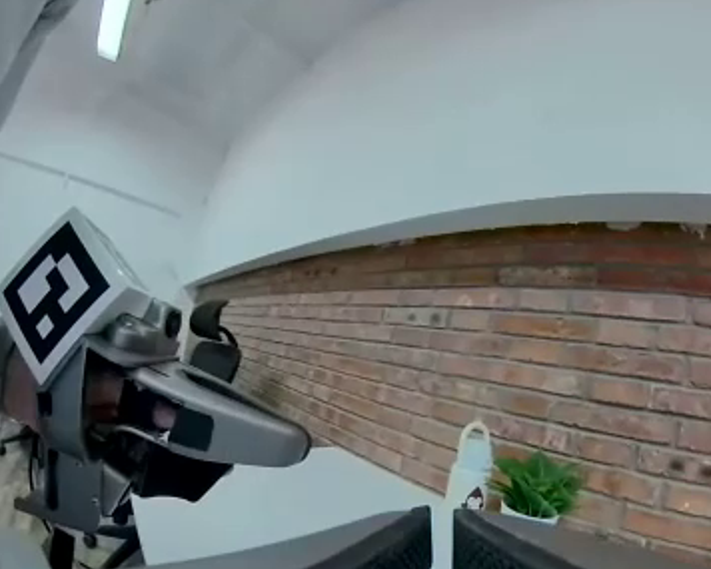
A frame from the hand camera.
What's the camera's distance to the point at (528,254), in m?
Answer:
0.660
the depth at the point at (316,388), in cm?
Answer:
111.9
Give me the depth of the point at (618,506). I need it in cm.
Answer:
31.1
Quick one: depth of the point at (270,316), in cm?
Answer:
161.2
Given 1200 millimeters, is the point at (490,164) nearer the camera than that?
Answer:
Yes.
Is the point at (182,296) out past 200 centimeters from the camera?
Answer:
Yes.
